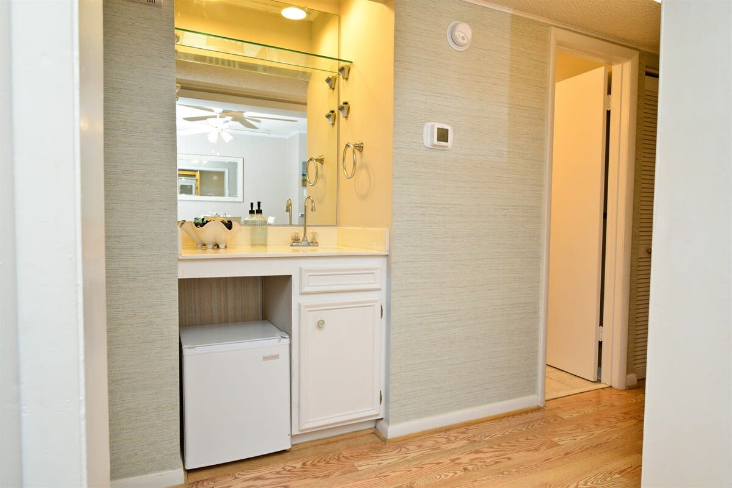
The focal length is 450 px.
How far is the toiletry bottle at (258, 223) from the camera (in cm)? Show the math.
Opposite edges: (259, 201), (258, 245)
Physical size ≈ 25.7 cm
Size in pixels = √((259 - 258)² + (245 - 201)²) = 44 px
Distance from the camera = focal length · physical size / size in pixels = 450 · 25.7 / 44 = 262.8 cm
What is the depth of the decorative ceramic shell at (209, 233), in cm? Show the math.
Opposite edges: (179, 227), (238, 227)
Physical size ≈ 30.2 cm
Size in pixels = 238 - 179 = 59 px
Distance from the camera = focal length · physical size / size in pixels = 450 · 30.2 / 59 = 230.3 cm
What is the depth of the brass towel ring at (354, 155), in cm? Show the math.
Opposite edges: (359, 140), (347, 179)
Physical size ≈ 24.4 cm
Size in pixels = √((359 - 347)² + (179 - 140)²) = 41 px
Distance from the camera = focal length · physical size / size in pixels = 450 · 24.4 / 41 = 267.8 cm
